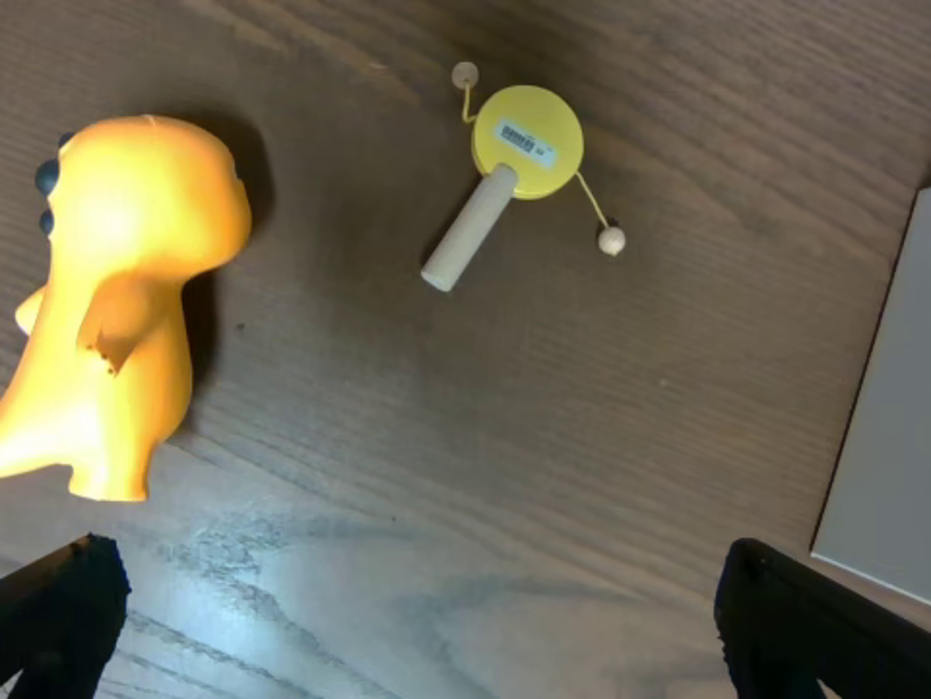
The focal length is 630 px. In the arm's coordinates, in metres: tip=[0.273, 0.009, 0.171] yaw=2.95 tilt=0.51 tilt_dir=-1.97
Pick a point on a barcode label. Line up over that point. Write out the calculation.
Barcode label: at (509, 133)
Spot straight below the gripper: (360, 445)
Offset right in the image ≈ 0.062 m
Offset up in the image ≈ 0.137 m
Image right, in the arm's axes = (cos(yaw), sin(yaw)) = (cos(2.95), sin(2.95)) = (-0.982, 0.190)
Image up, in the arm's axes = (-sin(yaw), cos(yaw)) = (-0.190, -0.982)
Move = offset right * image right + offset up * image up = 0.062 * (-0.982, 0.190) + 0.137 * (-0.190, -0.982) = (-0.087, -0.123) m
New position = tip + move = (0.273, 0.009) + (-0.087, -0.123) = (0.186, -0.114) m
Length of the move = sqrt((-0.087)^2 + (-0.123)^2) = 0.151 m
Lined up before the move (within 0.02 m)? 0.151 >= 0.02, so no
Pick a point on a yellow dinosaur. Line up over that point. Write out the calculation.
Yellow dinosaur: at (146, 216)
Spot straight below the gripper: (360, 445)
Offset right in the image ≈ -0.076 m
Offset up in the image ≈ 0.083 m
Image right, in the arm's axes = (cos(yaw), sin(yaw)) = (cos(2.95), sin(2.95)) = (-0.982, 0.190)
Image up, in the arm's axes = (-sin(yaw), cos(yaw)) = (-0.190, -0.982)
Move = offset right * image right + offset up * image up = -0.076 * (-0.982, 0.190) + 0.083 * (-0.190, -0.982) = (0.059, -0.096) m
New position = tip + move = (0.273, 0.009) + (0.059, -0.096) = (0.332, -0.087) m
Length of the move = sqrt(0.059^2 + (-0.096)^2) = 0.113 m
Lined up before the move (within 0.02 m)? 0.113 >= 0.02, so no
